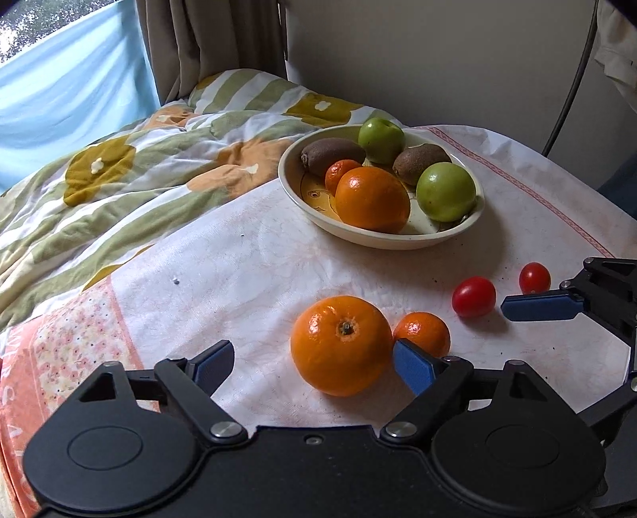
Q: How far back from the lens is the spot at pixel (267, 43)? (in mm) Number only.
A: 1041
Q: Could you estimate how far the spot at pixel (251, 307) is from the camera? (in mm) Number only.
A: 213
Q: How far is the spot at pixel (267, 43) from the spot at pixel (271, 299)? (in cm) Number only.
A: 137.8
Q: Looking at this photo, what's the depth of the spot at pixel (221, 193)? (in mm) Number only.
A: 565
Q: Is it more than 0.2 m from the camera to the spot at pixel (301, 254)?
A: yes
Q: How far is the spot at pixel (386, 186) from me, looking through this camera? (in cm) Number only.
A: 21.0
